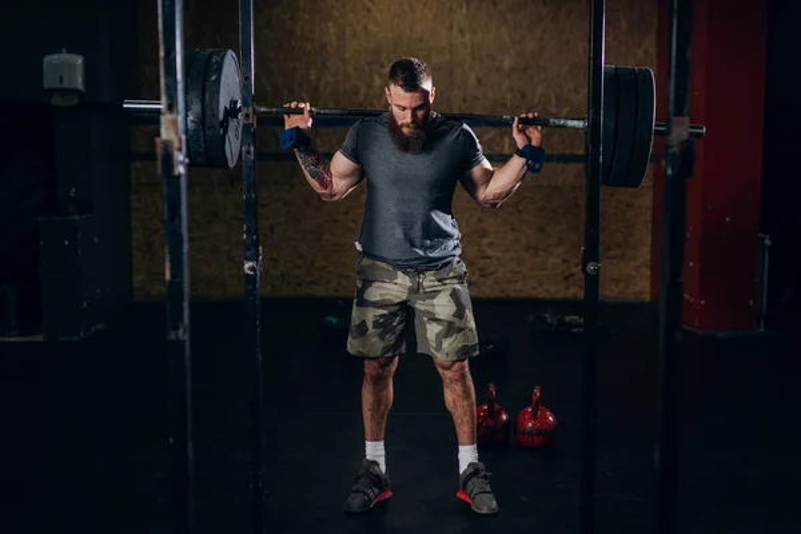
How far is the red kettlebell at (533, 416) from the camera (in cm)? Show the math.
Opposite edges: (536, 385), (536, 447)
Physical size ≈ 21.5 cm
Size in pixels = 447 - 385 = 62 px
Focal length ≈ 970 px
Distance from the camera = focal length * physical size / size in pixels = 970 * 21.5 / 62 = 336.4 cm
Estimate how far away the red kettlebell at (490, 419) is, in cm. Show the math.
Opposite edges: (492, 383), (492, 447)
Physical size ≈ 22.0 cm
Size in pixels = 447 - 383 = 64 px
Distance from the camera = focal length * physical size / size in pixels = 970 * 22.0 / 64 = 333.4 cm
